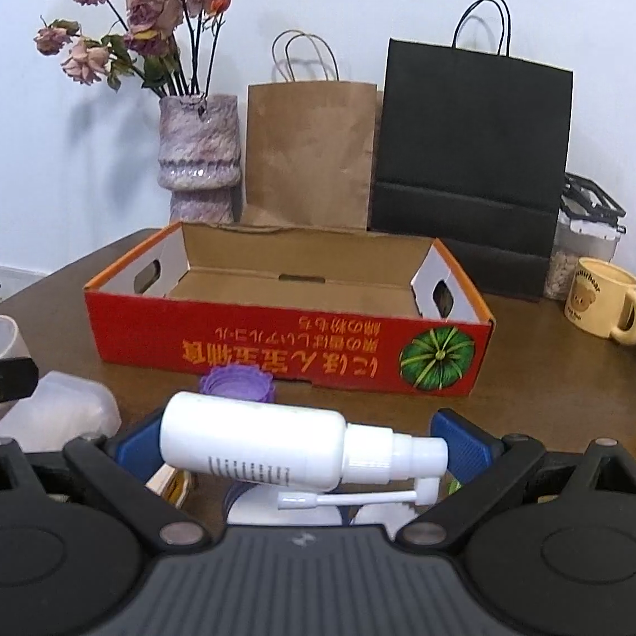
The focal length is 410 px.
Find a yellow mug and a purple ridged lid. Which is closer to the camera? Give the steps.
Yellow mug: at (604, 298), depth ~ 41.4 cm
Purple ridged lid: at (238, 381), depth ~ 29.8 cm
Compare the depths: 29.8 < 41.4
Answer: purple ridged lid
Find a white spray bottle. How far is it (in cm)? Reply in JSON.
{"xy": [260, 445], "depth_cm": 11.4}
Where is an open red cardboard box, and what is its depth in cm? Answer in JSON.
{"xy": [249, 331], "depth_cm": 30.8}
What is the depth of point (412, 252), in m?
0.500
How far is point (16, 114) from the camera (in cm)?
74.7
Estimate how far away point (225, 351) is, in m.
0.319
